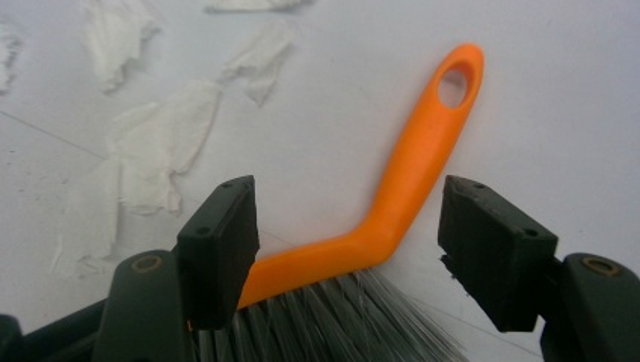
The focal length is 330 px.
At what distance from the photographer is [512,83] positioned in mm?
166

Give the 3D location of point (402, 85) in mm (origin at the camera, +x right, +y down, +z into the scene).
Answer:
(42, -49, 168)

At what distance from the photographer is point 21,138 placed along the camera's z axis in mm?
172

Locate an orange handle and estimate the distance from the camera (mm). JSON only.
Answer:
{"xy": [423, 151], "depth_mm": 148}

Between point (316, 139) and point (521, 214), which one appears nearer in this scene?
point (521, 214)

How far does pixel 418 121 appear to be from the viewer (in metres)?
0.15

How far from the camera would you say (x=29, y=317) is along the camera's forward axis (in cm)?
15.9

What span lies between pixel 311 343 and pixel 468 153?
11.8 cm

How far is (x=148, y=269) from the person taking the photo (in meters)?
0.07

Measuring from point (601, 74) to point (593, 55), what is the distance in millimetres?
11

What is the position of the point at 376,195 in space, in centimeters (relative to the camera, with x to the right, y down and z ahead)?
(2.7, 0.7, 15.3)

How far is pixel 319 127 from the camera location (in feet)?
0.55

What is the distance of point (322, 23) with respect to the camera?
0.17m

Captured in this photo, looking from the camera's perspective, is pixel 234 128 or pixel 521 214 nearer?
pixel 521 214

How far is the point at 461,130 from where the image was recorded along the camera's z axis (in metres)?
0.15

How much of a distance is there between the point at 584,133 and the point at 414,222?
9.6 cm

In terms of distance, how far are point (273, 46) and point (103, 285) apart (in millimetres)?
148

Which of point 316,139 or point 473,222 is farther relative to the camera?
point 316,139
